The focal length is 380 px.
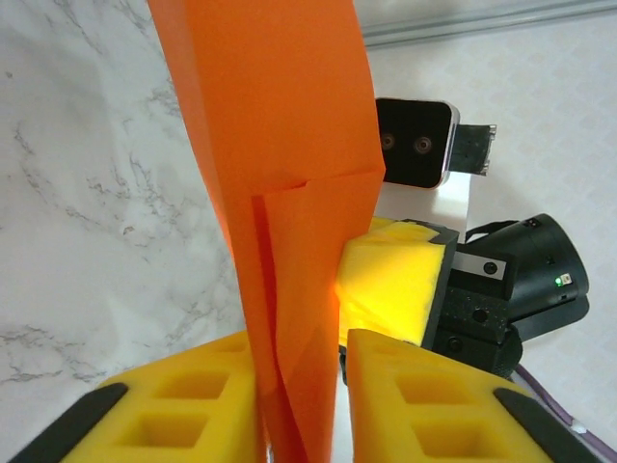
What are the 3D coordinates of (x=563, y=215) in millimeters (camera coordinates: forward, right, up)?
(659, 452, 25)

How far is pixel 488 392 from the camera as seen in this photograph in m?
0.062

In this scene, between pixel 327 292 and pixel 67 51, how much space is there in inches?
10.19

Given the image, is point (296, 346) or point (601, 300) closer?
point (296, 346)

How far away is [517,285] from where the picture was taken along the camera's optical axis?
0.744 ft

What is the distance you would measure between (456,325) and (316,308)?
0.341 ft

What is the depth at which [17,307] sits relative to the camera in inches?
7.89

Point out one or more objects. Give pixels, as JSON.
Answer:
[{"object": "folded paper", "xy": [280, 146]}]

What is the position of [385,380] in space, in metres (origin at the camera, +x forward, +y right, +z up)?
(0.066, 0.014, -0.026)

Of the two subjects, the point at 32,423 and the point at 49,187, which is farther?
the point at 49,187

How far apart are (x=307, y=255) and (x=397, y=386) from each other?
32 mm

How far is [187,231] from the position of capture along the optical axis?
0.397m

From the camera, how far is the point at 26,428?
0.200m

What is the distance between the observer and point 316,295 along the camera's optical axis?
0.091 meters

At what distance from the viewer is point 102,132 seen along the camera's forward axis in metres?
0.277

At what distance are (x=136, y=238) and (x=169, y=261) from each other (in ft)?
0.179

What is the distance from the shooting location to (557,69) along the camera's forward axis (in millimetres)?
678

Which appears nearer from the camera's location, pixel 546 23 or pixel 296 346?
pixel 296 346
